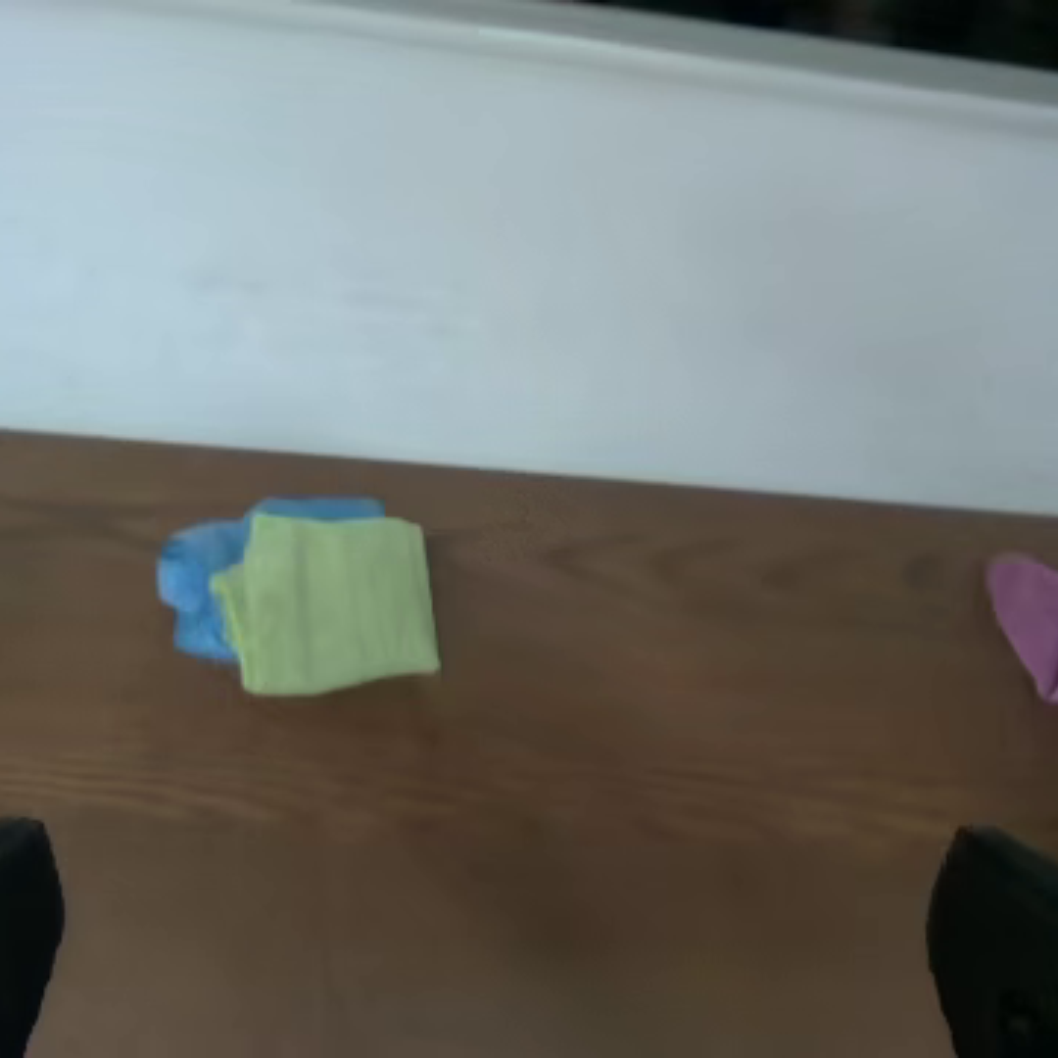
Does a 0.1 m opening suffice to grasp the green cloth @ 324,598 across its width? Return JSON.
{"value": false}

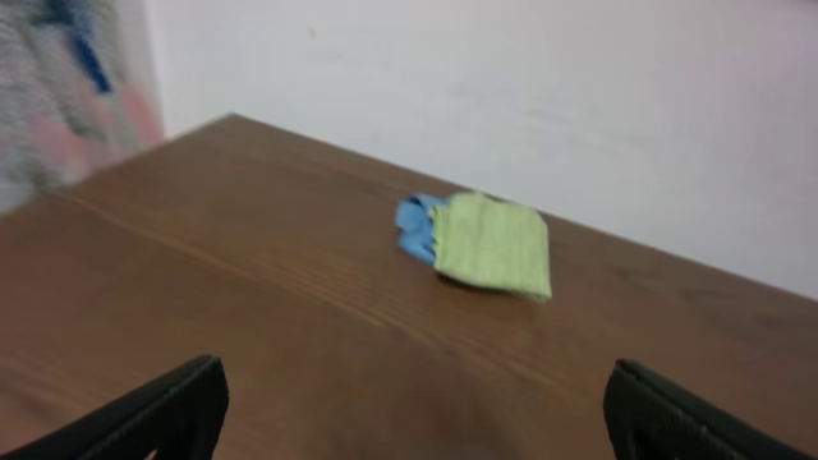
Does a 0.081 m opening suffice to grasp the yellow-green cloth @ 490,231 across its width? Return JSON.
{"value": false}

